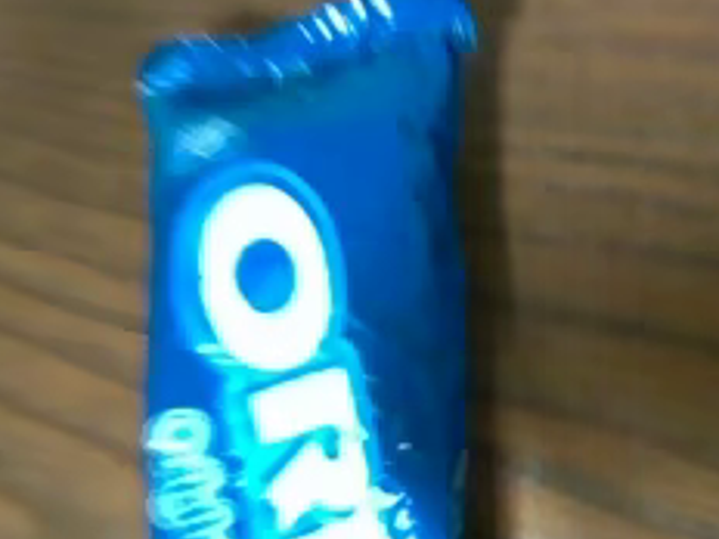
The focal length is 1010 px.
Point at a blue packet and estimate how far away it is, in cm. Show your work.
Position in the image: (305, 379)
Edge pixels: (148, 485), (464, 473)
Span in pixels = √((464 - 148)² + (485 - 473)²) = 316 px
Physical span ≈ 4.9 cm
Distance = focal length × physical span / span in pixels = 1010 × 4.9 / 316 = 15.7 cm
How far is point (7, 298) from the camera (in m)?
0.22
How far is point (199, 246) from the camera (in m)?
0.16
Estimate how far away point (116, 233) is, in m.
0.21
